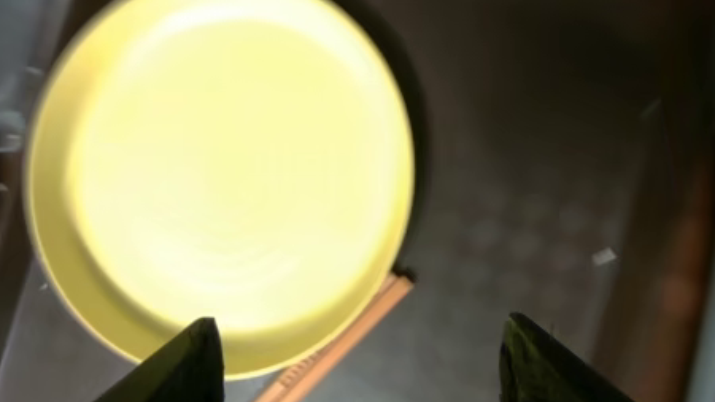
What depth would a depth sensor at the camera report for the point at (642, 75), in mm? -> 224 millimetres
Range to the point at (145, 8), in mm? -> 242 millimetres
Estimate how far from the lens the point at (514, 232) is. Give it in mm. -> 233 millimetres
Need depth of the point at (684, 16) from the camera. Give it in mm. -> 222 millimetres
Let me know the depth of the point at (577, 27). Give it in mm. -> 228 millimetres
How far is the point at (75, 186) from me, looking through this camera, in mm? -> 257 millimetres
